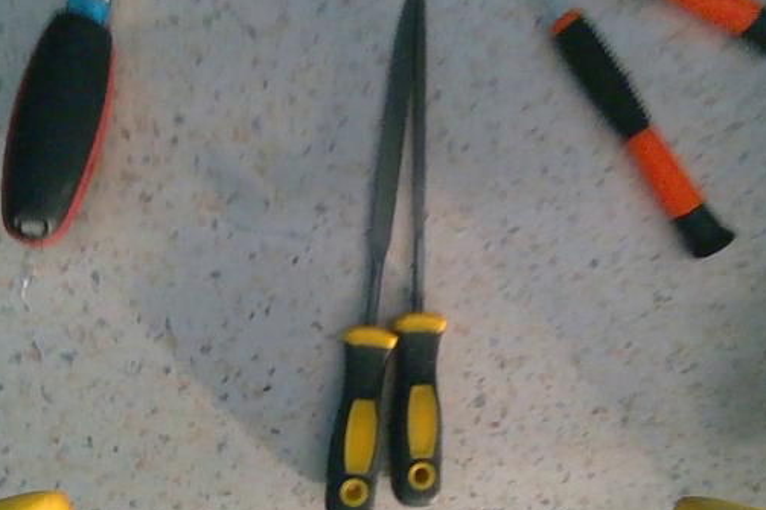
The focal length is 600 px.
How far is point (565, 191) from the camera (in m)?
0.205
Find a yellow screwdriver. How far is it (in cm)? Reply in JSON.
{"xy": [352, 460], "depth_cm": 18.0}
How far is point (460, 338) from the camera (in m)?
0.200
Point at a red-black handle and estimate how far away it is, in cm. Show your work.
Pixel: (58, 122)
Endpoints: (27, 244), (84, 16)
Span in pixels = sqrt((84 - 27)**2 + (244 - 16)**2) = 235 px
True span ~ 6.7 cm
Distance = focal length * true span / span in pixels = 600 * 6.7 / 235 = 17.1 cm
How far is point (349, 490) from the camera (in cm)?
18.2
